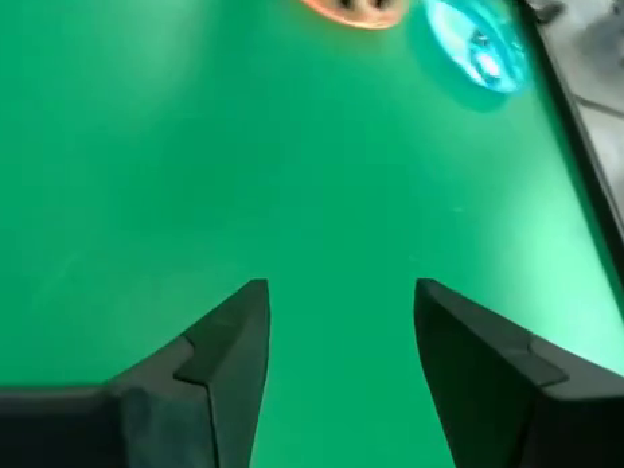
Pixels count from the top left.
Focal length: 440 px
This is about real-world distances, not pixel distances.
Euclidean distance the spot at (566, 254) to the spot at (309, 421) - 34 cm
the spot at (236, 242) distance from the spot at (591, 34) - 383 cm
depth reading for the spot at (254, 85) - 33 cm
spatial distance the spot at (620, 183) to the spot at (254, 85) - 288 cm
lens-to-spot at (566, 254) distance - 45 cm
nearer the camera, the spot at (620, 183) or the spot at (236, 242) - the spot at (236, 242)
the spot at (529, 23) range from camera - 60 cm
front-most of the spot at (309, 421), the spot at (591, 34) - the spot at (309, 421)
